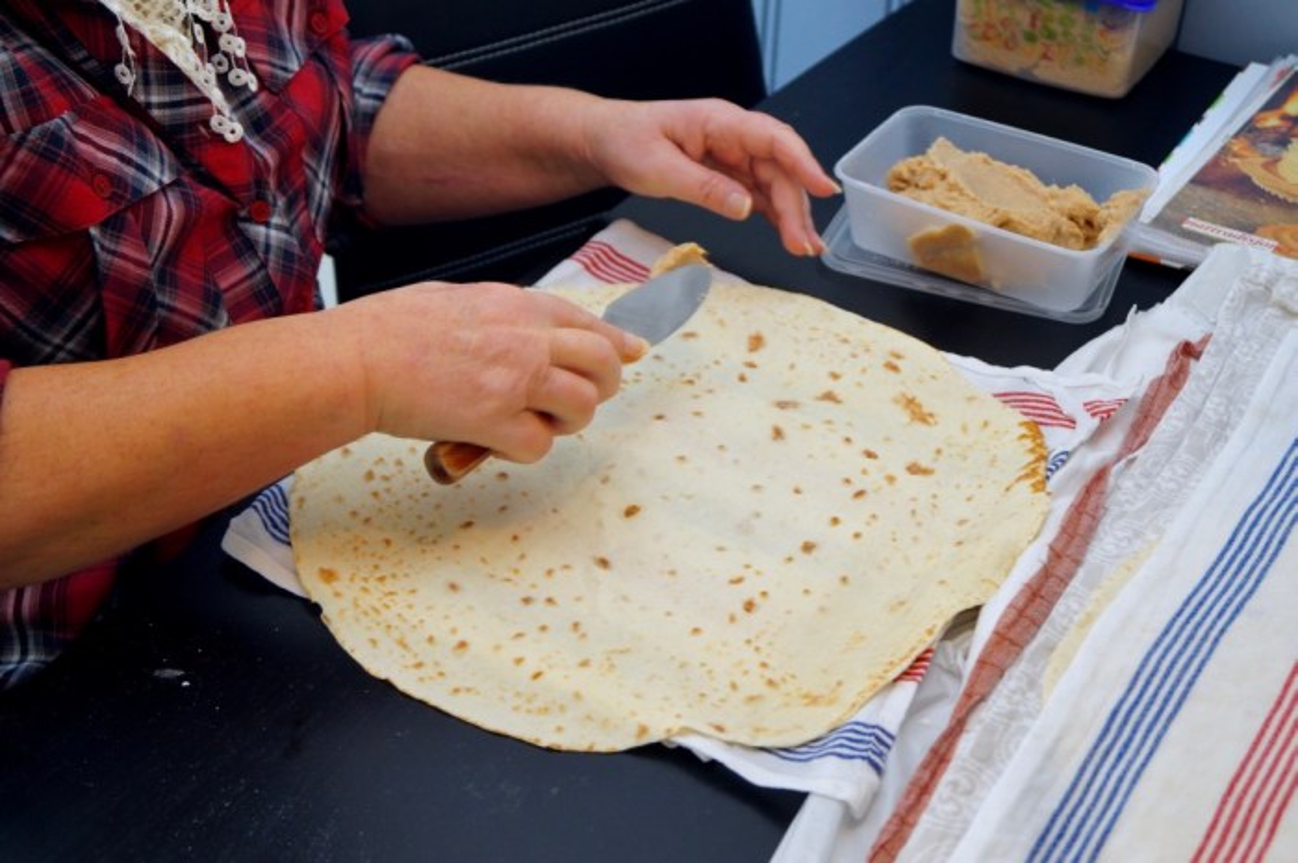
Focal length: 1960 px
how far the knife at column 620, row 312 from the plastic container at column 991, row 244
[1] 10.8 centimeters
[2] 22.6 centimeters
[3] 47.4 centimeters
[2] 22.6 centimeters
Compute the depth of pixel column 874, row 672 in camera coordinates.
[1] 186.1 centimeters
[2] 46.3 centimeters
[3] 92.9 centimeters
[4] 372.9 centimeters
[3] 92.9 centimeters
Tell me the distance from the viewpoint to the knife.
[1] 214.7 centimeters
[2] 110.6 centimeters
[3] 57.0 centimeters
[2] 110.6 centimeters
